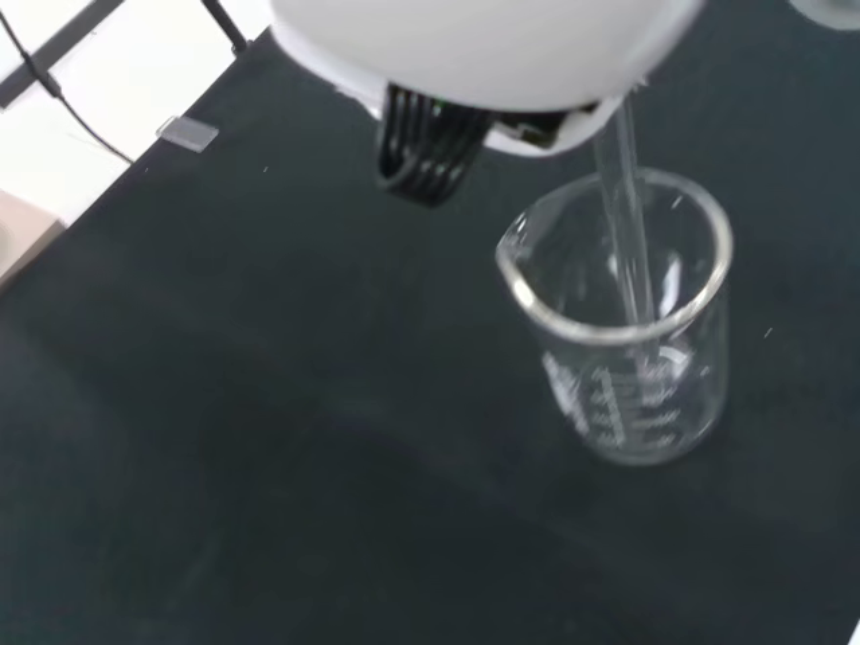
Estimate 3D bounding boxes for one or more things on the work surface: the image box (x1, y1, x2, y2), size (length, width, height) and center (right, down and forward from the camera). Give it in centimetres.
clear glass beaker: [496, 169, 734, 465], [6.8, 6.7, 10.0], [7.1, 0.4, 29.8] cm

